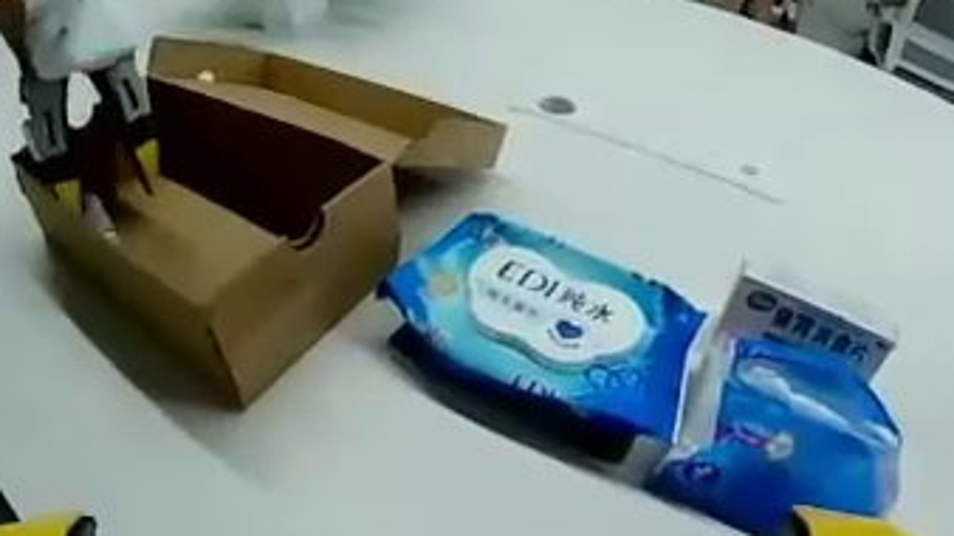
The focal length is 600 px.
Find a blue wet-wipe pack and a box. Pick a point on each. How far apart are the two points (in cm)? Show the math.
Blue wet-wipe pack: pixel (529, 323), depth ≈ 33.0 cm
Box: pixel (252, 201), depth ≈ 47.0 cm
Gap across the image ≈ 21.8 cm
Depth gap = 47.0 - 33.0 = 14.0 cm
Straight-line distance = √(gap across the image² + depth gap²) = √(21.8² + 14.0²) = 25.9 cm
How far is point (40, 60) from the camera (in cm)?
30.8
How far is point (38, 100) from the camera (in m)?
0.34
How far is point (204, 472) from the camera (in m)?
0.30
